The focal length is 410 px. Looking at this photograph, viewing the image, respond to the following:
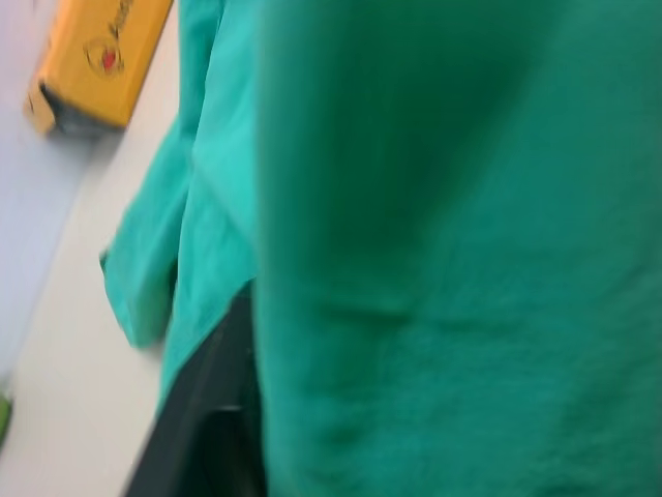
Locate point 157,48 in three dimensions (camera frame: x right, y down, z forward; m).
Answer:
(-0.186, -0.213, 0.433)

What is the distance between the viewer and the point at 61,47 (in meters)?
0.383

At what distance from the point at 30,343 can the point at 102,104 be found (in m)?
0.311

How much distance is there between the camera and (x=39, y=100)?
1.442 ft

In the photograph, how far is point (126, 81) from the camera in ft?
1.366

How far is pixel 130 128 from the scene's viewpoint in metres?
0.437

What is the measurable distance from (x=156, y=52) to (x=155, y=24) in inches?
1.11

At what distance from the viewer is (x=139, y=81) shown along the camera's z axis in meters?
0.427

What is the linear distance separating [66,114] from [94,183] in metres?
0.084

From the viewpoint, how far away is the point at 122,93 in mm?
418

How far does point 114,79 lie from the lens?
0.411 metres

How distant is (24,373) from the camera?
47.6 cm

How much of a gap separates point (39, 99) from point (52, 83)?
66mm

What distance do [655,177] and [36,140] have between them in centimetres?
61.9

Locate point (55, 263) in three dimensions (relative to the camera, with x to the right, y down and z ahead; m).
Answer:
(-0.356, 0.022, 0.518)

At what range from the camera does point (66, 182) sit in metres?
0.523

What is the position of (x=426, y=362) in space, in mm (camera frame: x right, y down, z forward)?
(14, 17, 60)
